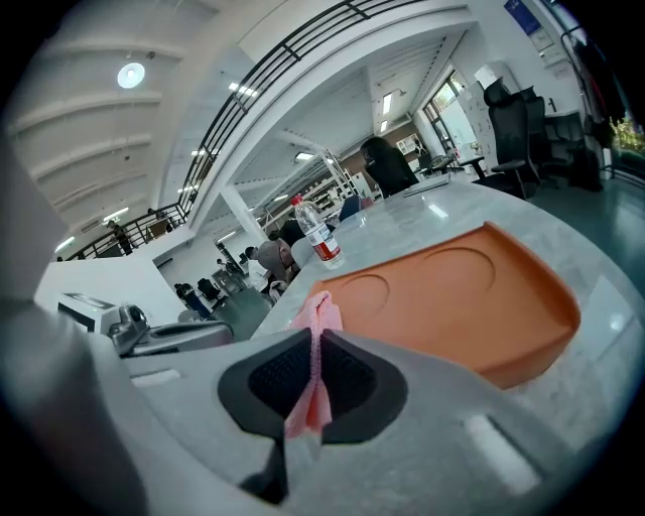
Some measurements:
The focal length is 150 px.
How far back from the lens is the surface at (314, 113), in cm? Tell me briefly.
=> The distance between the lens and the surface at (314, 113) is 243.0 cm.
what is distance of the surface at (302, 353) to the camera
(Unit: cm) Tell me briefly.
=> The distance between the lens and the surface at (302, 353) is 8.5 cm.
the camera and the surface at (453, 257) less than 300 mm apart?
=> yes
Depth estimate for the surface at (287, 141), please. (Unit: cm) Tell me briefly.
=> Looking through the camera, the surface at (287, 141) is about 285.8 cm away.
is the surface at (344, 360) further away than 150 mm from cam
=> no
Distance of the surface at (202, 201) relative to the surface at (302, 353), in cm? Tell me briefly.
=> Measured in 3D, the distance from the surface at (302, 353) to the surface at (202, 201) is 438.6 cm.
